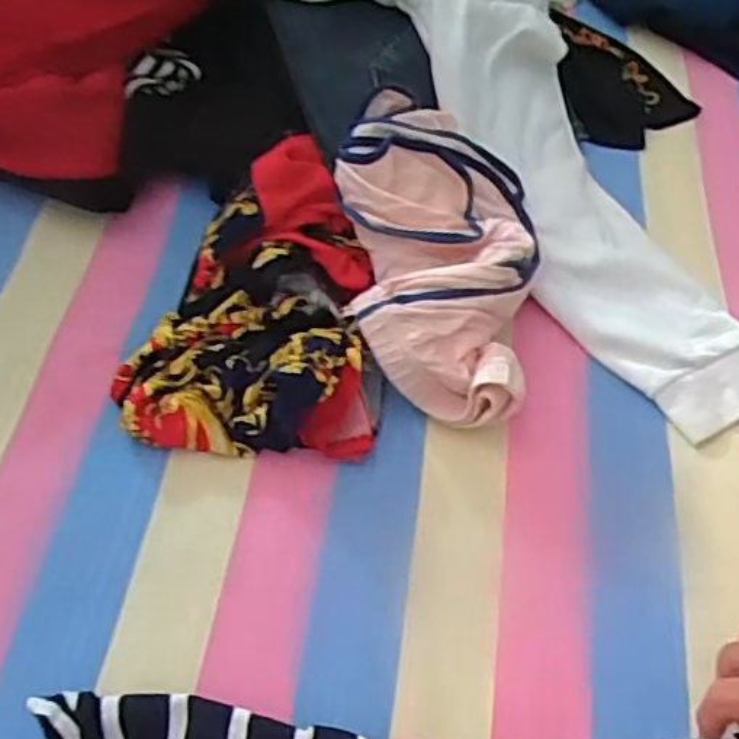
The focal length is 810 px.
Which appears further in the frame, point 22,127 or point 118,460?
point 22,127

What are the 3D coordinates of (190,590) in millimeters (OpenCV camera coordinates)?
(-107, 132, 486)

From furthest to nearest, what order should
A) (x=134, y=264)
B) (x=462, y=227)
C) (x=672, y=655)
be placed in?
(x=134, y=264) → (x=462, y=227) → (x=672, y=655)

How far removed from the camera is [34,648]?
1.465 ft

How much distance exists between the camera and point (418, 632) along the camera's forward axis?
515 mm

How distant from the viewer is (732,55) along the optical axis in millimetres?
800

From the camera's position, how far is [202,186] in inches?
26.02

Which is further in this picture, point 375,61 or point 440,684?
point 375,61

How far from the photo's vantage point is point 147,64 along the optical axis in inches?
25.77

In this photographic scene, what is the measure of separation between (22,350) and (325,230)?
253 mm

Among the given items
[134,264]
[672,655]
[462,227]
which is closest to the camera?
[672,655]

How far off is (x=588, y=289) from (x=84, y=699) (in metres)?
0.434

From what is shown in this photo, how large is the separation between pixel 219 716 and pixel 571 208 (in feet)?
1.474

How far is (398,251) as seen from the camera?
57.1 centimetres

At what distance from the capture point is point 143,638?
462 mm

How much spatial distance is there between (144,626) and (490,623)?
0.215 m

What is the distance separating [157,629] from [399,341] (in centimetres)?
22.7

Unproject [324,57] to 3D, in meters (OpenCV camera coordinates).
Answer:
(-0.035, -0.241, 0.634)

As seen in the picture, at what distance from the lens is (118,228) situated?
2.105ft

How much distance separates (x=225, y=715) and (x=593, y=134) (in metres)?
0.543

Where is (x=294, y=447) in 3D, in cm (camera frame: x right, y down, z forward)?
(-5.0, 5.2, 53.4)

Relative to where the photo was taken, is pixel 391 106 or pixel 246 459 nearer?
pixel 246 459

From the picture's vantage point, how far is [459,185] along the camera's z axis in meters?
0.609
